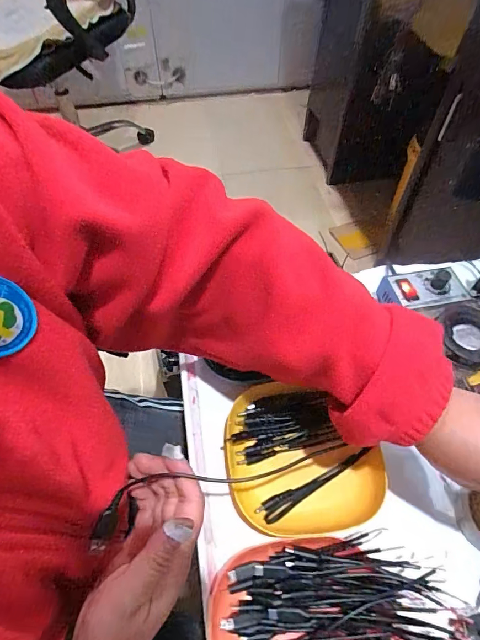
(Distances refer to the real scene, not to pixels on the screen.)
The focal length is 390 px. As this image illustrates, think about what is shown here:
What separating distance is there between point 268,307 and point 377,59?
3.434ft

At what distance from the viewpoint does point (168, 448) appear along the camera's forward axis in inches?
11.62

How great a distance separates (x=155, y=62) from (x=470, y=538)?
171.3cm

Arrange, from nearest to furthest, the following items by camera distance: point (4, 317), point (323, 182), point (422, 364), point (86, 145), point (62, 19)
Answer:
point (4, 317) < point (86, 145) < point (422, 364) < point (62, 19) < point (323, 182)

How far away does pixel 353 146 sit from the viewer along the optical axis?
1.33m

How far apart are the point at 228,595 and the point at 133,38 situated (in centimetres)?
167.1

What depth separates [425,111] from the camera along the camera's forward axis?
3.478 feet

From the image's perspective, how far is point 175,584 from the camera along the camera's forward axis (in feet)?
0.84

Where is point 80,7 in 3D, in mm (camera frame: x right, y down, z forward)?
(-413, -812, 1001)

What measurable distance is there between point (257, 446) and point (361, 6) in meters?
1.31

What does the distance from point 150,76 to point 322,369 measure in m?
1.64

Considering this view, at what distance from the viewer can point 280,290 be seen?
275 mm

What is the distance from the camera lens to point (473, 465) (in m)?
0.26

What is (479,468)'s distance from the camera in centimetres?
25.7

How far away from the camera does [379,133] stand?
1.23 meters

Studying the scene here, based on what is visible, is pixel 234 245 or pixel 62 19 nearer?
pixel 234 245

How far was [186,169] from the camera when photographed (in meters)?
0.28

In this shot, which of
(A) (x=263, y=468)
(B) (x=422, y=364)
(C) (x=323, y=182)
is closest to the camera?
(B) (x=422, y=364)

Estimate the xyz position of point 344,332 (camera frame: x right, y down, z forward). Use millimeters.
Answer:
(74, 9, 274)

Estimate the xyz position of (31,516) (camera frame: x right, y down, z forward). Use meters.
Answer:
(-0.125, 0.118, 0.231)

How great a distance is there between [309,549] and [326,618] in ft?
0.15

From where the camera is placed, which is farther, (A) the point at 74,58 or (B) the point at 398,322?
(A) the point at 74,58

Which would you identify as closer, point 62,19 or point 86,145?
point 86,145
